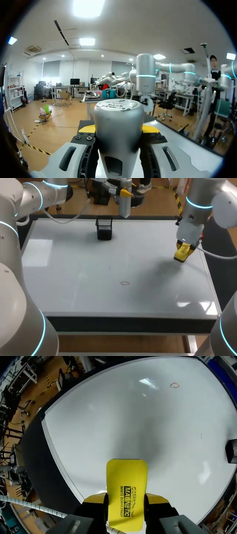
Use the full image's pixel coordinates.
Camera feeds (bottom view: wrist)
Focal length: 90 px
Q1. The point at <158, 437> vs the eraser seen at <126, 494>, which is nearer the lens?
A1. eraser seen at <126, 494>

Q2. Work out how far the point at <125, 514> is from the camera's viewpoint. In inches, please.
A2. 3.6

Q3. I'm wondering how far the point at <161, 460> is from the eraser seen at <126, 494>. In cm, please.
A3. 11.6

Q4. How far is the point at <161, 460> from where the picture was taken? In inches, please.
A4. 7.0

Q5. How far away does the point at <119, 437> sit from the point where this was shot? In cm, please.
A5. 18.9

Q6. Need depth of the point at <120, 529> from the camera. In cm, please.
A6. 8.9

